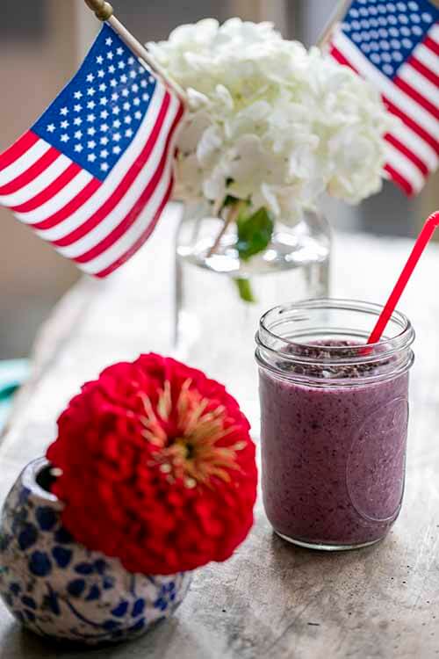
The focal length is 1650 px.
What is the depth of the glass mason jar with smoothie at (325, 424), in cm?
93.0
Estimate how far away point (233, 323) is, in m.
1.159
